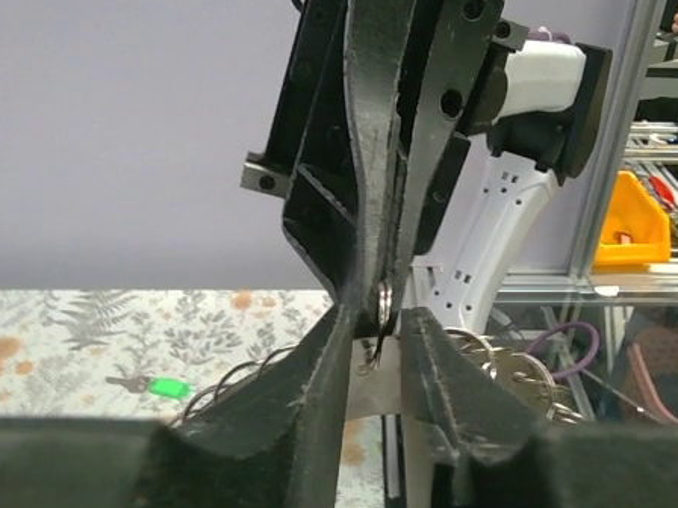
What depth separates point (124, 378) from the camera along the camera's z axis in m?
0.725

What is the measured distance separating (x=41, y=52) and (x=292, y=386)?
2.529ft

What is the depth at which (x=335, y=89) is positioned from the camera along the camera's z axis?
0.200 meters

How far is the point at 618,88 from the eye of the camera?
0.694m

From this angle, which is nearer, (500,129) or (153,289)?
(500,129)

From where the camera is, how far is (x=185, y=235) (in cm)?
87.0

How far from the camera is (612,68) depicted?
690 mm

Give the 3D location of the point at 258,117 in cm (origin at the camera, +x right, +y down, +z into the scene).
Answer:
(-10.3, -17.6, 76.3)

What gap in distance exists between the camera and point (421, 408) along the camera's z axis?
3.35 inches

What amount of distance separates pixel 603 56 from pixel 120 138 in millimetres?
595

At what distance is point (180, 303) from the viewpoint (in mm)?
838

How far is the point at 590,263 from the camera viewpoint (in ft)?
2.779

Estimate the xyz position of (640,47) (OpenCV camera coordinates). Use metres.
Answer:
(0.356, -0.244, 0.660)

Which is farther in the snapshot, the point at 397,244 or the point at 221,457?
the point at 397,244

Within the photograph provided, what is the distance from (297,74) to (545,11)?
57.2 centimetres

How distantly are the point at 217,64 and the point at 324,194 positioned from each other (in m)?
0.590

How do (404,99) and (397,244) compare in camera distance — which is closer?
(397,244)
